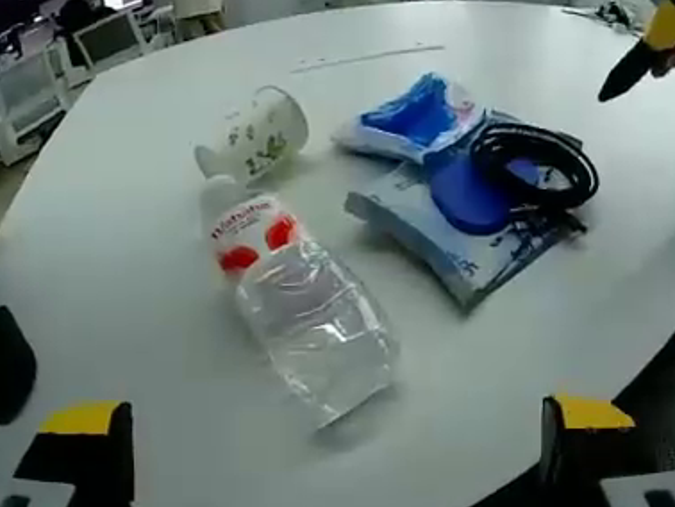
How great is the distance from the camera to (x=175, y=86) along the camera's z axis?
0.57m

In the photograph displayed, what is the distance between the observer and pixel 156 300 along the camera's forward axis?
232 mm

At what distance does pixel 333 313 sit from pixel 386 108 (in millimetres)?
212

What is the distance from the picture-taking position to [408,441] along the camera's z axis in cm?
15.8

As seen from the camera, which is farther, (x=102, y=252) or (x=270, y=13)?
(x=270, y=13)

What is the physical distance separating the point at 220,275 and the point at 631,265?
29.0 centimetres

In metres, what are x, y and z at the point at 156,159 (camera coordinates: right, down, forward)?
(-0.201, -0.102, 0.376)

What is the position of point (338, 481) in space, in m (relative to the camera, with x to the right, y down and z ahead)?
(0.000, 0.102, 0.148)

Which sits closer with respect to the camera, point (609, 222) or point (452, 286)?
point (452, 286)

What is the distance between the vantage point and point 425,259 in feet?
0.73

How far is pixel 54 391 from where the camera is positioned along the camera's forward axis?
181mm

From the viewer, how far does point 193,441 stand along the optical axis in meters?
0.16

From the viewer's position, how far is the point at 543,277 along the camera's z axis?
21.5 centimetres

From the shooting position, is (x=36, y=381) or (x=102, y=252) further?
(x=102, y=252)

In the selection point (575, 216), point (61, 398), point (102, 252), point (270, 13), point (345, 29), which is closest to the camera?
point (61, 398)

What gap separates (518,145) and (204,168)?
0.859ft

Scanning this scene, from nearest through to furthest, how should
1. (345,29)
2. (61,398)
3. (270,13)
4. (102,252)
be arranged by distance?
1. (61,398)
2. (102,252)
3. (345,29)
4. (270,13)

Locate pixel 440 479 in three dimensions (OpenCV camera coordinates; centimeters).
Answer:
(4.5, 10.1, 14.2)

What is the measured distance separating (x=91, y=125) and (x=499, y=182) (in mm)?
607

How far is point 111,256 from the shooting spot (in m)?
0.27

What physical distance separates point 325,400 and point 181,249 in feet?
0.55

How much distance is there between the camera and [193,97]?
50.7 cm

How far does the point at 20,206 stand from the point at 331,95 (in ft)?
1.42
